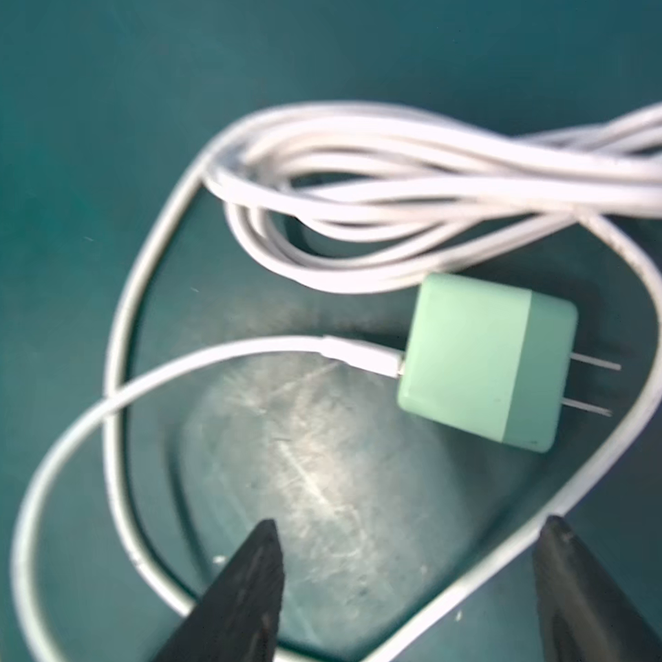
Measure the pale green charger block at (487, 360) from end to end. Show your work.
Actual span: about 4.5 cm
Edge pixels: (408, 343), (566, 377)
Apparent span = sqrt((566 - 408)^2 + (377 - 343)^2) = 162 px
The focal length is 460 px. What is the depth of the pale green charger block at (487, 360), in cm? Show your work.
Distance = focal length * actual span / apparent span = 460 * 4.5 / 162 = 12.8 cm
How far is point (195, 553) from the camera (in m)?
0.17
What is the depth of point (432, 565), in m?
0.15
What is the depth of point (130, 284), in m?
0.18
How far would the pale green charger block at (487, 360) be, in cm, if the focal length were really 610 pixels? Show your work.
Distance = focal length * actual span / apparent span = 610 * 4.5 / 162 = 16.9 cm
